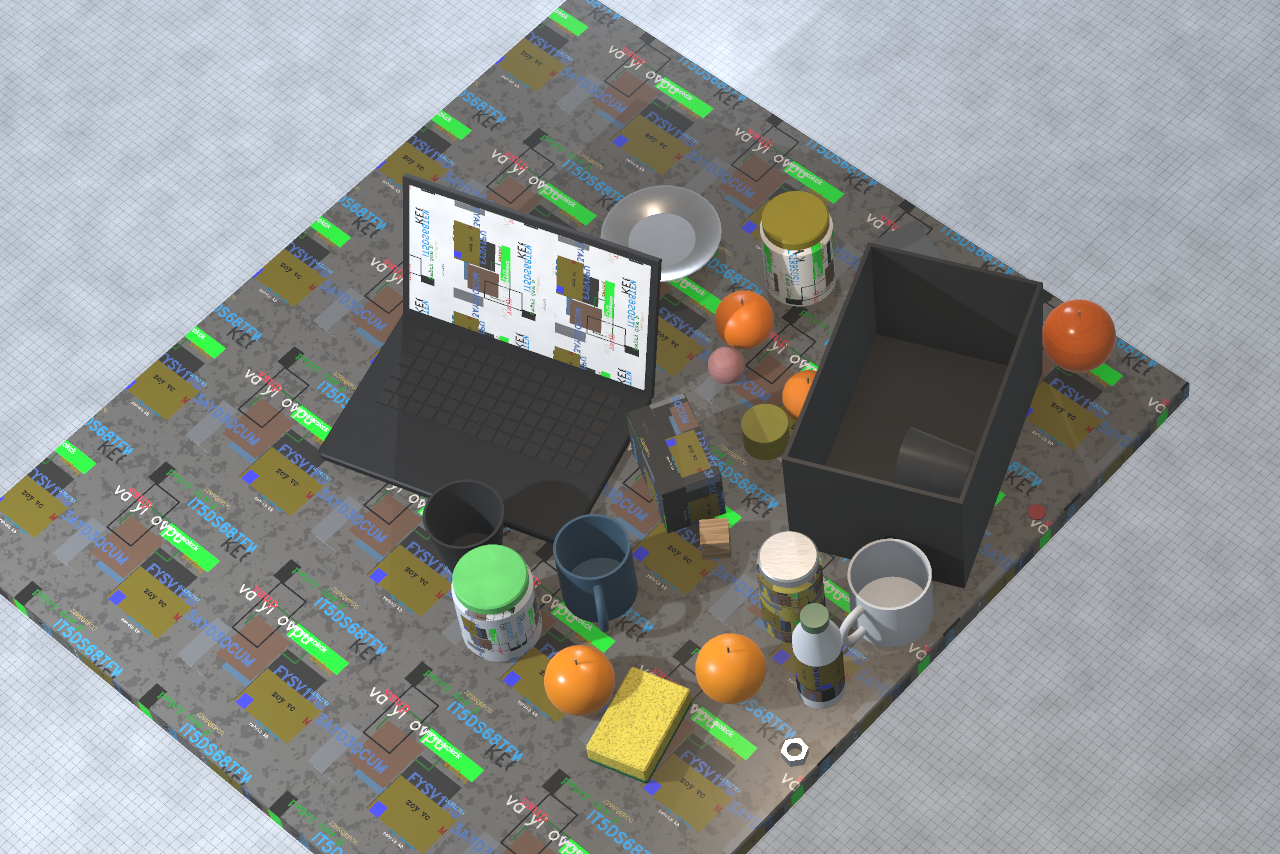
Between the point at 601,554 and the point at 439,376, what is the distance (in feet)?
1.026

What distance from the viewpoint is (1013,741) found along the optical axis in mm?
4469

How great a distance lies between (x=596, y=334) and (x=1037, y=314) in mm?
499

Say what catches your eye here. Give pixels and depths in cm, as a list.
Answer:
- sponge (639,725): 379.1 cm
- mug (595,568): 393.7 cm

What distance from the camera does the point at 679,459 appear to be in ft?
12.848

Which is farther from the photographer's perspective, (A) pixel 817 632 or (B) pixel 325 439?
(B) pixel 325 439

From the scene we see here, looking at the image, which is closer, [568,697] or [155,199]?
[568,697]

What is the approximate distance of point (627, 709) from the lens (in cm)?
380.3

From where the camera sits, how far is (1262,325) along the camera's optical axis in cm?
478.9

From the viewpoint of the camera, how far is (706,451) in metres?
3.919

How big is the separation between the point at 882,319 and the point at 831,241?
0.106m

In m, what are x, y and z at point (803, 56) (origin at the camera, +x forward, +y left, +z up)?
(5.123, -0.235, 0.532)

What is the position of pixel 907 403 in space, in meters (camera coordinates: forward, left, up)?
(4.024, -0.302, 0.026)

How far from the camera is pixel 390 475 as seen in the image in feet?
13.195

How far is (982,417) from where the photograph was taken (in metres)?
4.004

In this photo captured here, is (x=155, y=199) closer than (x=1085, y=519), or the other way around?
(x=1085, y=519)

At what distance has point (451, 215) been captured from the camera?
13.196 ft

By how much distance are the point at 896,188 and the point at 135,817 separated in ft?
4.501
